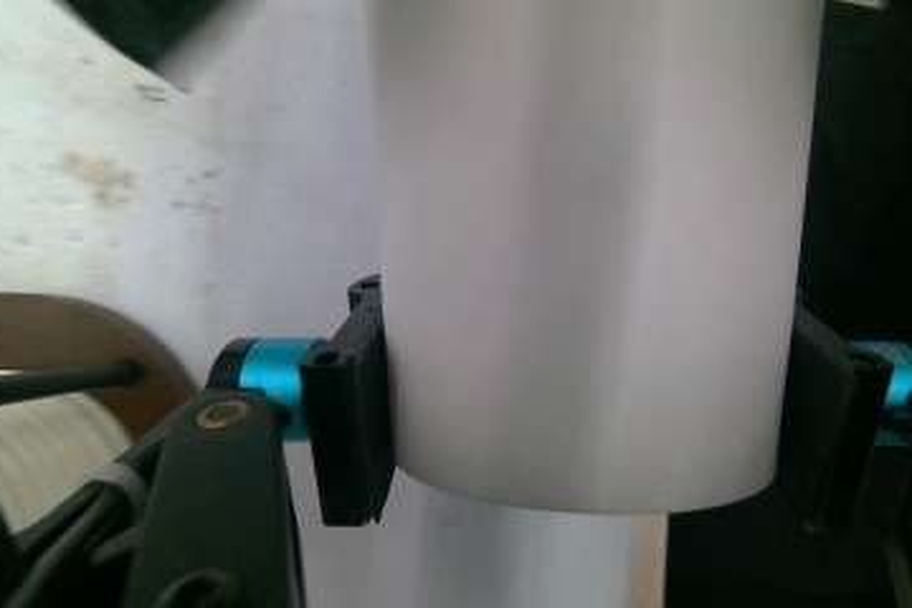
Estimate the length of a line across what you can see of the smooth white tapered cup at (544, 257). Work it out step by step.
True size ~ 5.6 cm
Endpoints: (381, 257), (796, 257)
Apparent size = 796 - 381 = 415 px
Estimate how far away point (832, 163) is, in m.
0.316
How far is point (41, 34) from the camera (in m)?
0.168
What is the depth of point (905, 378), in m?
0.073
